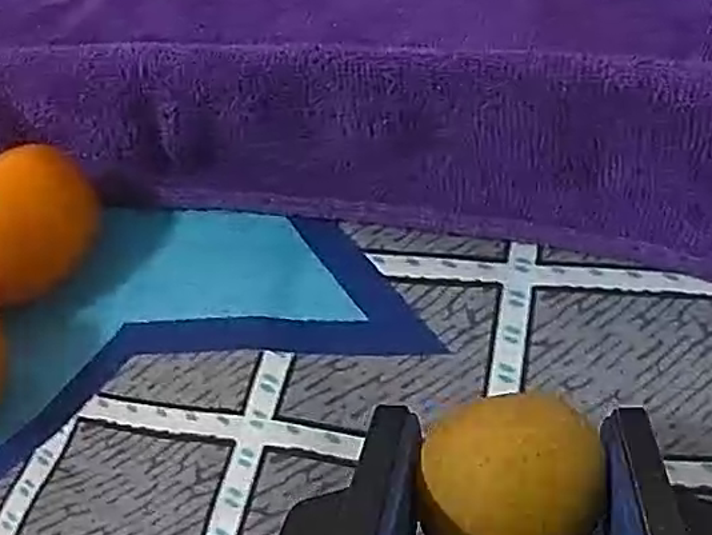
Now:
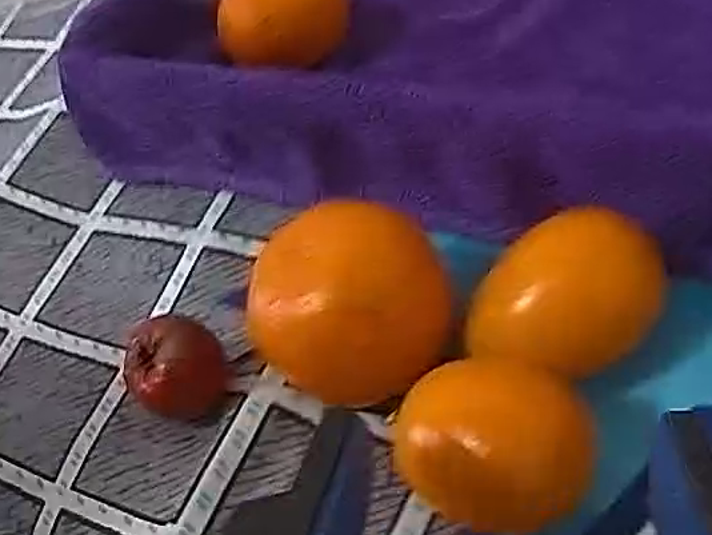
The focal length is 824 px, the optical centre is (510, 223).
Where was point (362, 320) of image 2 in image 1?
out of view
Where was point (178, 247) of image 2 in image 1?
out of view
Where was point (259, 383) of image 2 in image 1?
out of view
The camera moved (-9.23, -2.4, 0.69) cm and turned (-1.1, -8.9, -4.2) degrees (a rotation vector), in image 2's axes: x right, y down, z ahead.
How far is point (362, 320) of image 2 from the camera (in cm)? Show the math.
Same point in image 1: out of view, so can't triangulate
Depth ≈ 14.9 cm
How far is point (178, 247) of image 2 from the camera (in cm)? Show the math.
Same point in image 1: out of view, so can't triangulate
Depth ≈ 20.5 cm
